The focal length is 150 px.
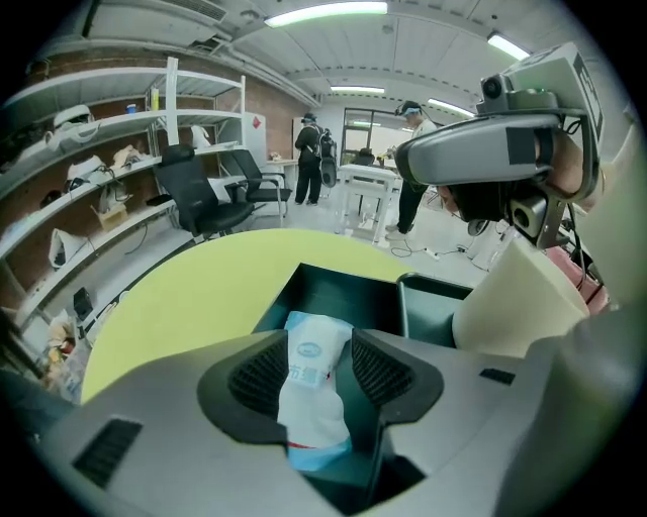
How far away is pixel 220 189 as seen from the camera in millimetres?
1657

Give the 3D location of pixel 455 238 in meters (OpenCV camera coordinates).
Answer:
(2.322, -0.305, 2.200)

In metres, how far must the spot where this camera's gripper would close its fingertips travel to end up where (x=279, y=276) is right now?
0.190

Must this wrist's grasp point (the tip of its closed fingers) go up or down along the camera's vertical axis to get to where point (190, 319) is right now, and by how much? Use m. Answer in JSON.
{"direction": "down", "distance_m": 0.045}

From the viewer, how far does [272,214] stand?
2.381m

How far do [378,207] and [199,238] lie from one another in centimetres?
283.0

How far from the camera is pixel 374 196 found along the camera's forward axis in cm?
171.5

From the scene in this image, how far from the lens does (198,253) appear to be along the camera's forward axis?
0.298m

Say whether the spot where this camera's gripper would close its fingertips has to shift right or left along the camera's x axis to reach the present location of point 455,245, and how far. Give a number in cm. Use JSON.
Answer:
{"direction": "right", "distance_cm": 210.0}

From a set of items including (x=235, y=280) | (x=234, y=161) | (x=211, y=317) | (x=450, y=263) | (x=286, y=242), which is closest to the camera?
(x=211, y=317)

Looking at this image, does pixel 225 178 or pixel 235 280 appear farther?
pixel 225 178

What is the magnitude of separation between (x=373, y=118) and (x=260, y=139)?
4.647 metres

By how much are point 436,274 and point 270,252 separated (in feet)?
5.908

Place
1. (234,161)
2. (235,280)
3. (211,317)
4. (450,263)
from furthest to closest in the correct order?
(234,161) → (450,263) → (235,280) → (211,317)

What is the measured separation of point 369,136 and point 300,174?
4.136 m

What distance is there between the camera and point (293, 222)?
87.42 inches

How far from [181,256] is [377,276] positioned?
43.2 centimetres

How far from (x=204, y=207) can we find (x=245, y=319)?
1.513 metres

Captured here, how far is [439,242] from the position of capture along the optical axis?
203.0 centimetres

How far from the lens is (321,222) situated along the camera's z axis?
2279mm

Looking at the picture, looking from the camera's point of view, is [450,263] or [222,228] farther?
[450,263]

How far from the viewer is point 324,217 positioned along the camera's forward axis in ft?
7.984

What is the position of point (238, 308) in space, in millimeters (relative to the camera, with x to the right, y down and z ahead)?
(-132, 82, 216)

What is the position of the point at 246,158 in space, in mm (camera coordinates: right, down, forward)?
(-944, -1216, 1599)

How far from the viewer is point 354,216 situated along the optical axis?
253.9 centimetres

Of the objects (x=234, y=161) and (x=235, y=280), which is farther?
(x=234, y=161)

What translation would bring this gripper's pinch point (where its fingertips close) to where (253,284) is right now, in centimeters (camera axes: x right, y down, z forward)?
(-13.1, -0.4, 14.7)
